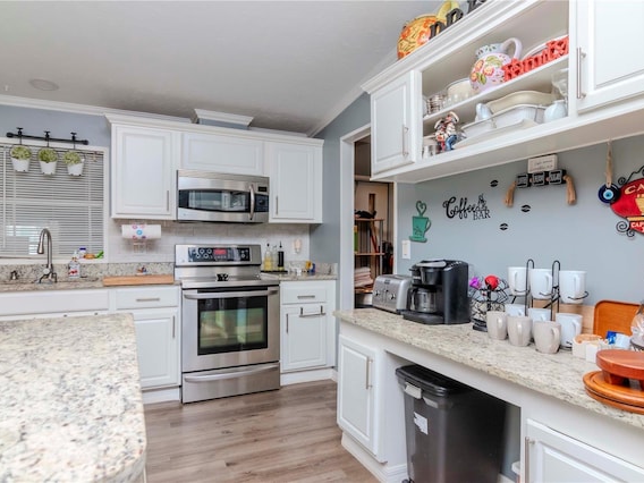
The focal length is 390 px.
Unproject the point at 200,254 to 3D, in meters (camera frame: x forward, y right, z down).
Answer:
(3.70, -1.15, 0.12)

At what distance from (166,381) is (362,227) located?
251cm

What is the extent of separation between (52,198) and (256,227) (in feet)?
5.93

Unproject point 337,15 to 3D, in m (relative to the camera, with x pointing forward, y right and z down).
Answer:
(2.24, 0.09, -1.30)

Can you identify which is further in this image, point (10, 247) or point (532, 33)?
point (10, 247)

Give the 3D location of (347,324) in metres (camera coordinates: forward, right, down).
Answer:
(2.31, 0.15, 0.49)

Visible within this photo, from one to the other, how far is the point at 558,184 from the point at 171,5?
7.12ft

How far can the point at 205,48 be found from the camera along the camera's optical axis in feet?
8.52

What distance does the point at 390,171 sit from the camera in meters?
2.27

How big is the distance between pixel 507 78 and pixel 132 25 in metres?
2.12

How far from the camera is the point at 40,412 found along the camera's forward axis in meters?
0.75

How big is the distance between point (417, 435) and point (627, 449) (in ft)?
3.18

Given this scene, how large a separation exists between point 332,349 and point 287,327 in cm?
51

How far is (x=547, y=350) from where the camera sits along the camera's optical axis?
1453mm

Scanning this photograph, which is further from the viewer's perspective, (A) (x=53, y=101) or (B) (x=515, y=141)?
(A) (x=53, y=101)

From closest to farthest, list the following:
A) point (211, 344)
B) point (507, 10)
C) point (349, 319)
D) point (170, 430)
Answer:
point (507, 10)
point (349, 319)
point (170, 430)
point (211, 344)

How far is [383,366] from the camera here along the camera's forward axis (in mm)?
1996

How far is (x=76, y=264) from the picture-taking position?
340 centimetres

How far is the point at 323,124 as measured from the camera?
3.95 meters

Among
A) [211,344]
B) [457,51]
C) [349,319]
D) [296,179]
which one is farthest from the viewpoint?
[296,179]

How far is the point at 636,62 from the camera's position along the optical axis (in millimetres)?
1134

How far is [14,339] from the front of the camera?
1.31 meters

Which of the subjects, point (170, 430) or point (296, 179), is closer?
point (170, 430)
